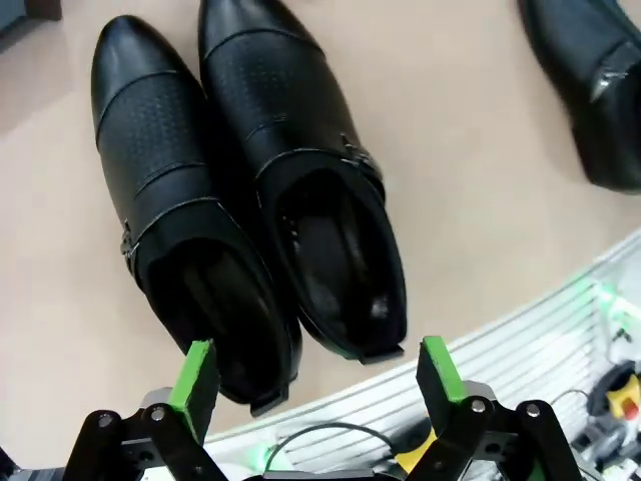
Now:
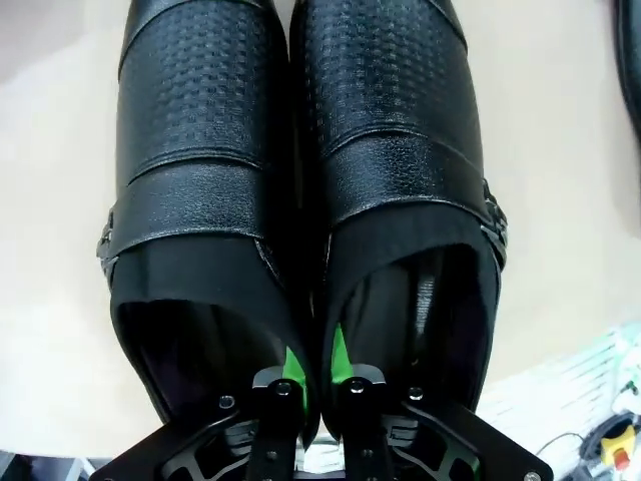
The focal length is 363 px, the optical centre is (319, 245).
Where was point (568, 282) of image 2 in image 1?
[515, 232]
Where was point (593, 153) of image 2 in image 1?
[516, 115]
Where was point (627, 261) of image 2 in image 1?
[575, 207]
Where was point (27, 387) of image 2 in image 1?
[50, 396]
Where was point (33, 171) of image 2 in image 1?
[42, 201]
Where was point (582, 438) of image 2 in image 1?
[586, 394]
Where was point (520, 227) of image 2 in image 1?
[455, 190]
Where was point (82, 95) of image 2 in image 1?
[77, 134]
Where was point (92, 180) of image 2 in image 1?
[94, 201]
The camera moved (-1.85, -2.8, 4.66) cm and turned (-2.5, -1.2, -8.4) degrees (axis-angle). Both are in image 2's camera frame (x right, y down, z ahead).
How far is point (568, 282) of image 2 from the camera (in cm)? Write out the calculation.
In image 1: (515, 232)
Lens distortion: too large to triangulate
Depth ~ 25.0 cm
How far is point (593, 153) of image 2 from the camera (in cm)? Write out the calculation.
In image 1: (516, 115)
Lens distortion: too large to triangulate
Depth ~ 22.3 cm
